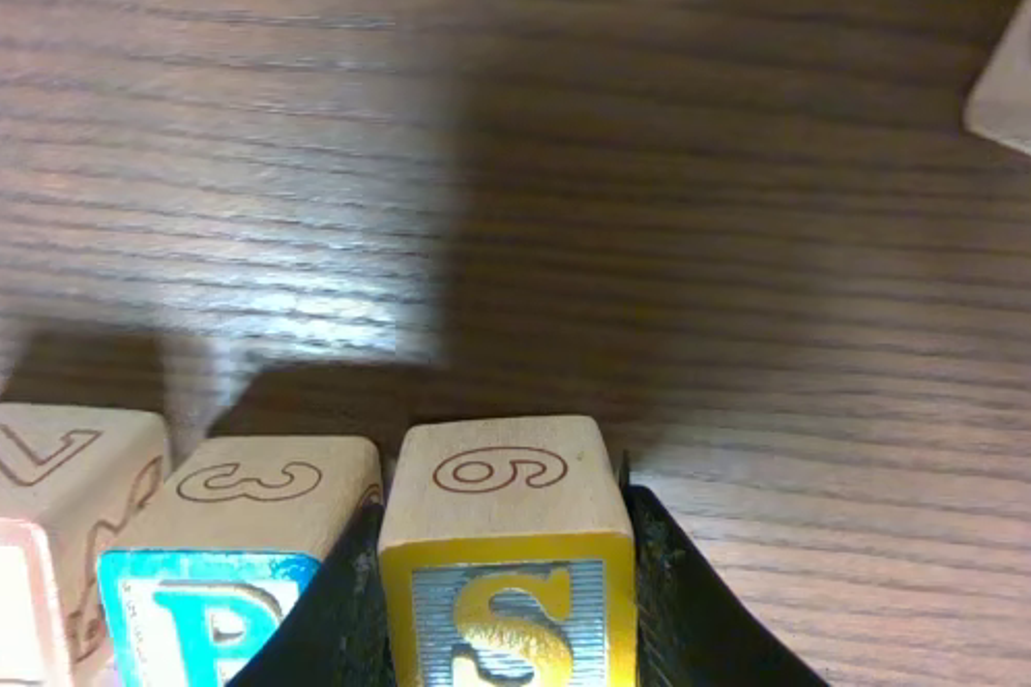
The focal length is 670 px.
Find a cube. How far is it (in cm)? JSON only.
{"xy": [506, 534], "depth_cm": 7.6}
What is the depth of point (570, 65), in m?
0.089
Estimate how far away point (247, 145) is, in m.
0.095
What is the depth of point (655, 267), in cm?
9.7
